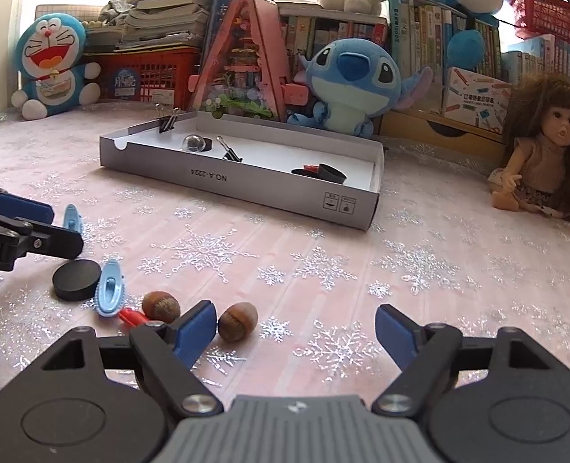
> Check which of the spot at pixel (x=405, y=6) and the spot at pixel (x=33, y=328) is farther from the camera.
the spot at pixel (x=405, y=6)
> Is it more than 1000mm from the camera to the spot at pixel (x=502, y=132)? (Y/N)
N
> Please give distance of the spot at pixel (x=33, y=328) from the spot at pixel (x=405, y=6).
712mm
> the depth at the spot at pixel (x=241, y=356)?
156mm
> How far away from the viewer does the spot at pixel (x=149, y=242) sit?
227mm
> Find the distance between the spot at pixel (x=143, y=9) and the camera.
569mm
